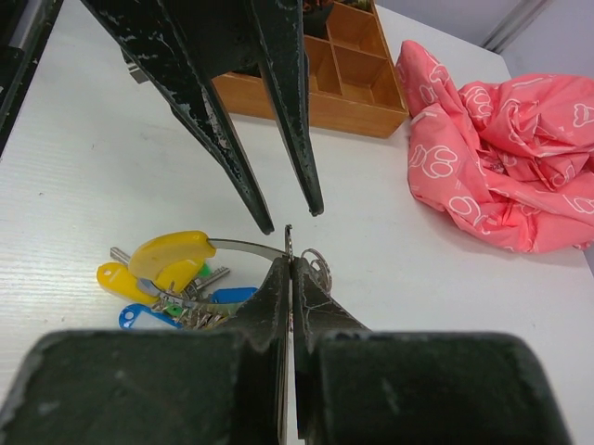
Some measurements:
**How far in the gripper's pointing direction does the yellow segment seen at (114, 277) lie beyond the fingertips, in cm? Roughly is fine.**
6 centimetres

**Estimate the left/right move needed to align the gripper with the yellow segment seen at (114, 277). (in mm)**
left 133 millimetres

